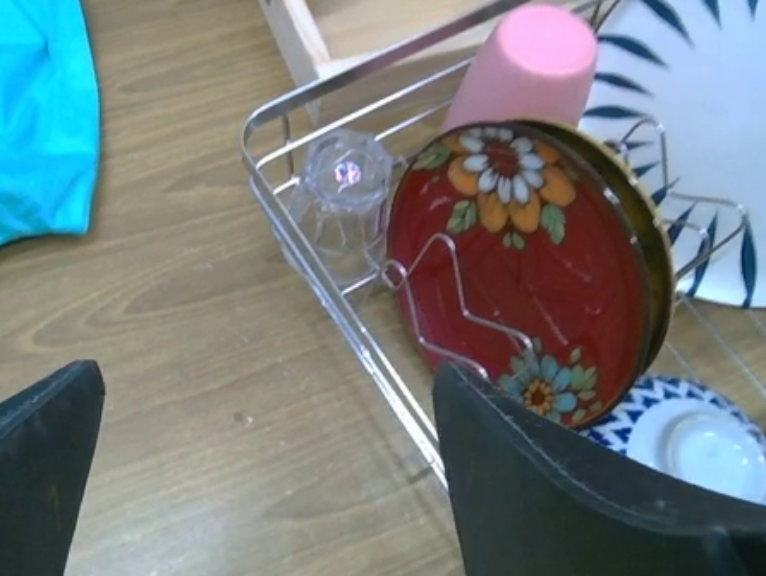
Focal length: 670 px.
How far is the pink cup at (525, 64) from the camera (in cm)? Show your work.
Actual size ≈ 6.3 cm
Endpoints: (468, 67), (595, 62)
Size in pixels = √((595 − 468)² + (67 − 62)²) = 127 px
Distance from the camera = focal length × actual size / size in pixels = 670 × 6.3 / 127 = 33.2 cm
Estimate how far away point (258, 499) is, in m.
0.375
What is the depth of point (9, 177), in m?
0.396
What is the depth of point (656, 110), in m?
0.390
